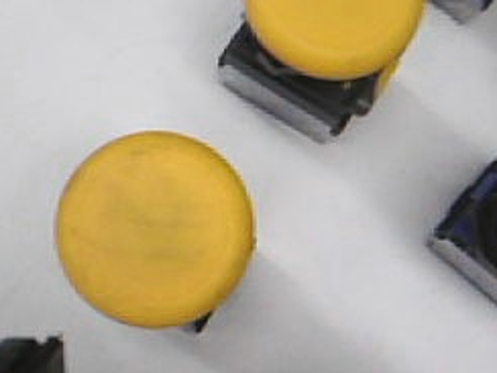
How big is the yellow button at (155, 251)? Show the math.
True size ≈ 3.8 cm
Edge pixels: (155, 131), (155, 327)
Size in pixels = 327 − 131 = 196 px
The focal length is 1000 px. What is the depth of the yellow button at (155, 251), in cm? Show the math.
Distance from the camera = focal length × true size / size in pixels = 1000 × 3.8 / 196 = 19.4 cm
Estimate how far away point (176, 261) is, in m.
0.19
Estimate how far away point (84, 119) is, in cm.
26.7
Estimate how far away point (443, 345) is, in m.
0.27
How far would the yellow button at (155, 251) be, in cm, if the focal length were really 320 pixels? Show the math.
Distance from the camera = focal length × true size / size in pixels = 320 × 3.8 / 196 = 6.2 cm
